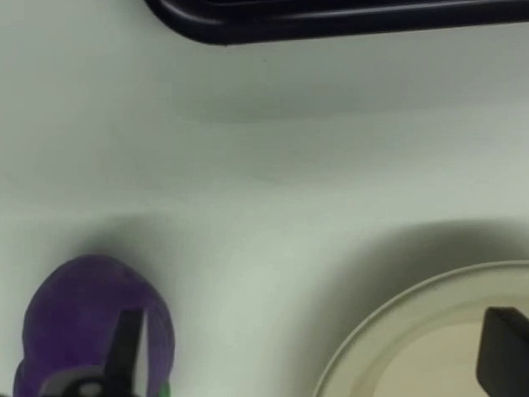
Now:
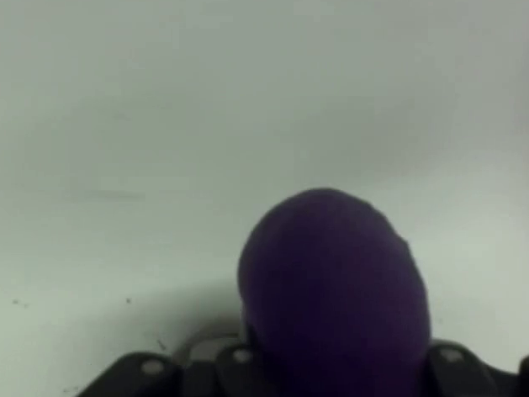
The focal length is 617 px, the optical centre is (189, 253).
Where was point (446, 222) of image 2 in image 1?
out of view
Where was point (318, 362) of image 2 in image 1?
moved
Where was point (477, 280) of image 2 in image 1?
out of view
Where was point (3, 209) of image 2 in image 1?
out of view
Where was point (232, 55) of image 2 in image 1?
[17, 255]
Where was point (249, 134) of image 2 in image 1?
[25, 324]
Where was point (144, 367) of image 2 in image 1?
on the gripper
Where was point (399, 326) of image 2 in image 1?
on the gripper
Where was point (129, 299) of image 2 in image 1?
out of view
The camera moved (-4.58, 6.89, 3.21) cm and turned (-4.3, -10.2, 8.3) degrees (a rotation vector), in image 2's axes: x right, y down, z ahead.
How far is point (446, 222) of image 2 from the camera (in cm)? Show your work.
In image 1: out of view, so can't triangulate
Depth by eye ≈ 26.2 cm
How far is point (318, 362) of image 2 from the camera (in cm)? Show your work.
In image 1: it moved, so can't triangulate
Depth by eye ≈ 12.8 cm
